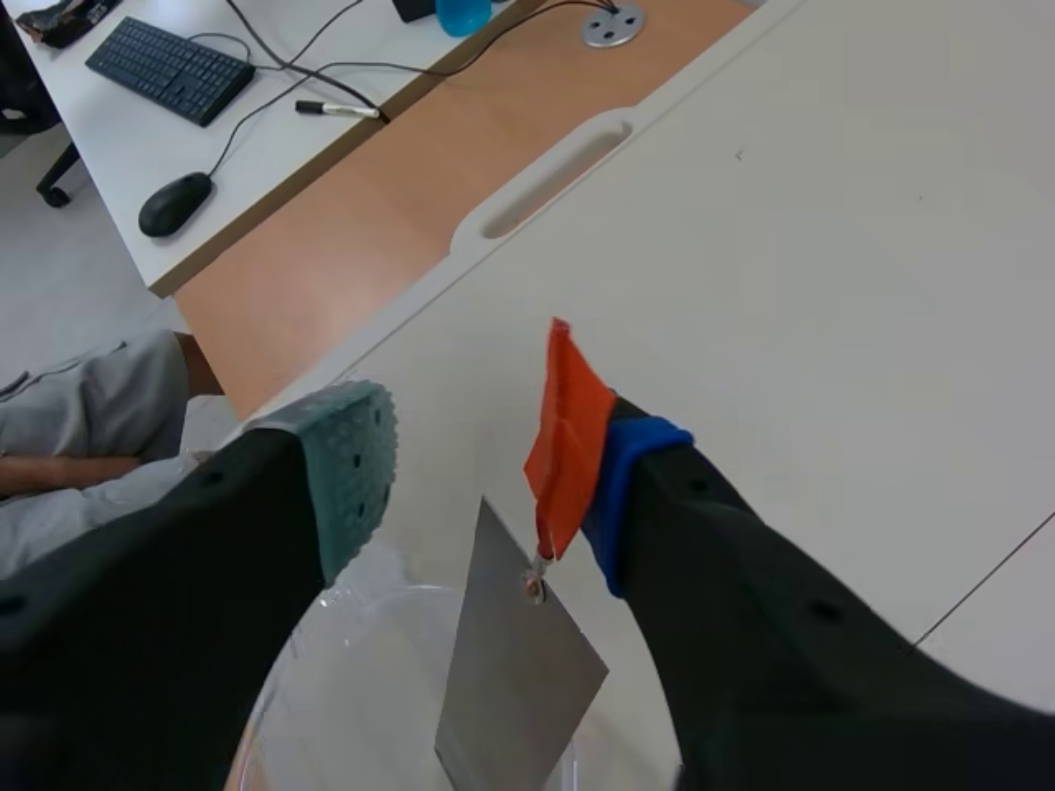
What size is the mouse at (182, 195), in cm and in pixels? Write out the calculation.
Actual size ≈ 10.4 cm
Edge pixels: (144, 233), (204, 174)
Size in the image = √((204 − 144)² + (233 − 174)²) = 84 px
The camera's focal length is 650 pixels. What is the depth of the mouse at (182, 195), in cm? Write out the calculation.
Distance from the camera = focal length × actual size / size in the image = 650 × 10.4 / 84 = 80.5 cm
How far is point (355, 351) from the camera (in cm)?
33.2
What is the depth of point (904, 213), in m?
0.285
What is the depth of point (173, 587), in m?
0.065
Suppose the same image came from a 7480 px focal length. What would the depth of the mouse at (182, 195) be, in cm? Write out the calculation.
Distance from the camera = focal length × actual size / size in the image = 7480 × 10.4 / 84 = 926.1 cm
